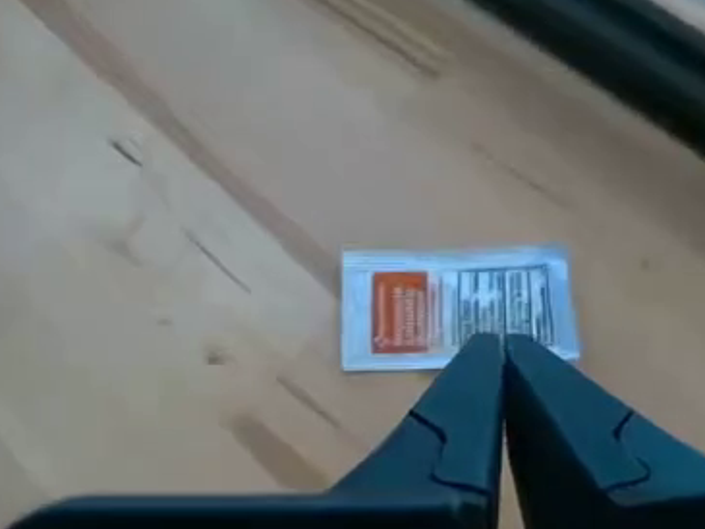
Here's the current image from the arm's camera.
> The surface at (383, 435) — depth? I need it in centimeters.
Depth: 15.9 cm.
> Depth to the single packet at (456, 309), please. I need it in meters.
Maybe 0.164 m.
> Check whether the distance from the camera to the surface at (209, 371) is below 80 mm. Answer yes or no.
No
